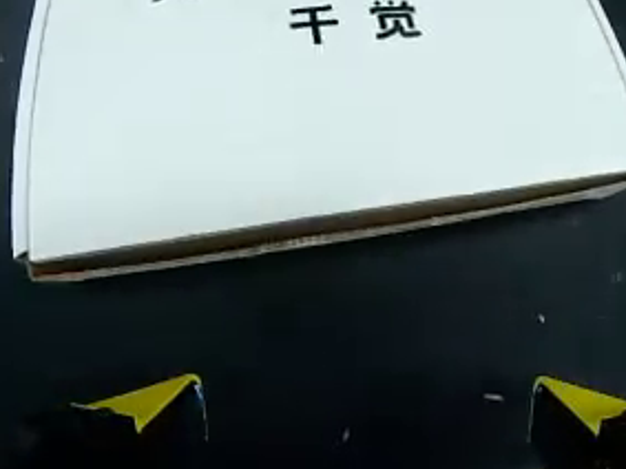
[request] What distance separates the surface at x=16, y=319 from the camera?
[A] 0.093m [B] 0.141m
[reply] [B] 0.141m
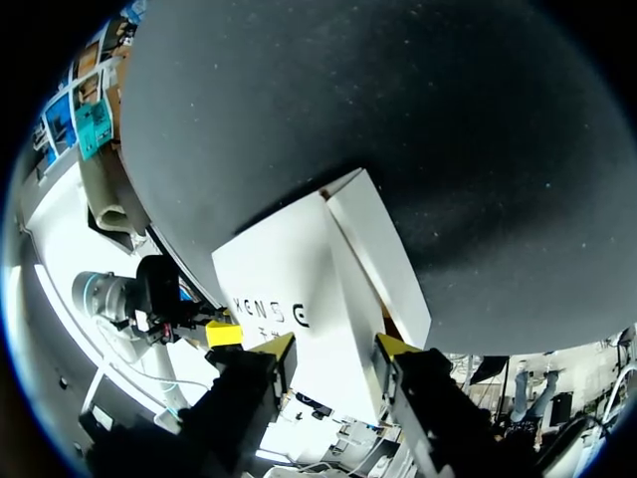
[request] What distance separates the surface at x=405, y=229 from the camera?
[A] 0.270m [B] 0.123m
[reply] [B] 0.123m
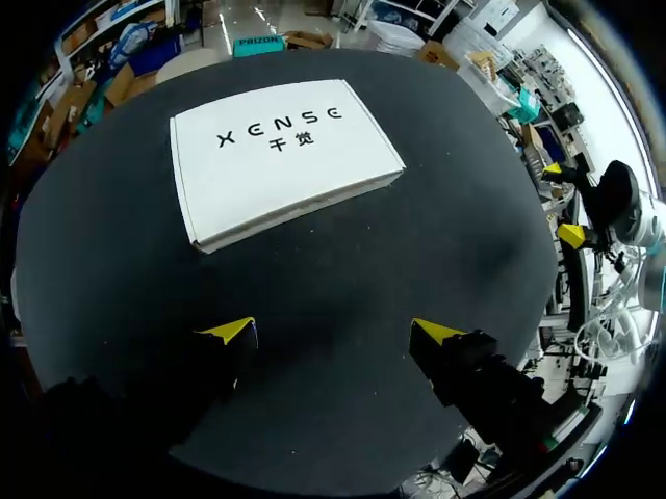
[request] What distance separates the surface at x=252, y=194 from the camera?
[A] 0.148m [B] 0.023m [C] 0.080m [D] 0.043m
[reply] [A] 0.148m
